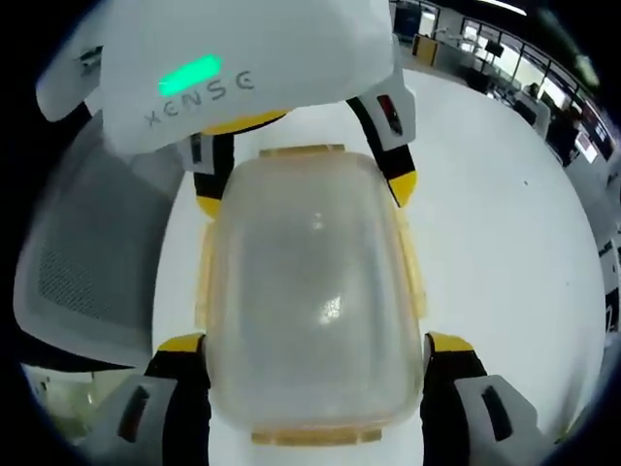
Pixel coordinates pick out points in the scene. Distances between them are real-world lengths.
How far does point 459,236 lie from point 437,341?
0.498ft

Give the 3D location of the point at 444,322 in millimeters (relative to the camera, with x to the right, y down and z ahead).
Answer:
(119, 75, 148)

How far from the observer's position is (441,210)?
0.199 meters

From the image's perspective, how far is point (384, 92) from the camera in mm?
73

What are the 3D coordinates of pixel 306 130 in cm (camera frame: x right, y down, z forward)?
(-1.1, -15.6, 26.4)

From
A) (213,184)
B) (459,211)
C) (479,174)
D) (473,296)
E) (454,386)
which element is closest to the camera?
(454,386)

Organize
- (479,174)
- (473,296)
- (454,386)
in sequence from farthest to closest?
(479,174), (473,296), (454,386)

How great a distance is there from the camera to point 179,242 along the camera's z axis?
19.6cm

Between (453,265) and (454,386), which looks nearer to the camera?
(454,386)

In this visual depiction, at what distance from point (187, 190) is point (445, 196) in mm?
325

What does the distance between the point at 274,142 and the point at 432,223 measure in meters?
0.224

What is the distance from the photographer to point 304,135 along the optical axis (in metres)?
0.259

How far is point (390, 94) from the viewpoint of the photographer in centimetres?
7.3

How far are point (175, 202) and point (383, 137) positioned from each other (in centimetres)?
25.2

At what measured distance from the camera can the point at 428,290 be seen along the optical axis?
163mm

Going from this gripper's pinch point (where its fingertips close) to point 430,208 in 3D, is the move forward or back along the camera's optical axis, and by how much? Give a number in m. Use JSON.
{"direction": "forward", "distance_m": 0.073}

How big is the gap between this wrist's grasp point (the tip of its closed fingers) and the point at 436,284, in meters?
0.110

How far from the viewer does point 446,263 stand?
0.566 ft

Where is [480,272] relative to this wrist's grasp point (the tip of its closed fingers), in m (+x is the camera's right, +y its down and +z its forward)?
(0.167, -0.021, 0.037)

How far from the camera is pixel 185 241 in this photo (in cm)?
19.6

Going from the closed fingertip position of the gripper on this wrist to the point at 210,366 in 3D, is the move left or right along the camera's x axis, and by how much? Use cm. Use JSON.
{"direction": "left", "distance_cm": 6.0}

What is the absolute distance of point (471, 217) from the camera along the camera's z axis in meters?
0.194

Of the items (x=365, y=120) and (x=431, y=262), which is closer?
(x=365, y=120)

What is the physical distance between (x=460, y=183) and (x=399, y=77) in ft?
0.719

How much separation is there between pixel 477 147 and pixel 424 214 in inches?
9.45

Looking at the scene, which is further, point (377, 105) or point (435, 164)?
point (435, 164)

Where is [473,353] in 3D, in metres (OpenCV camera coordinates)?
(0.075, 0.053, 0.063)
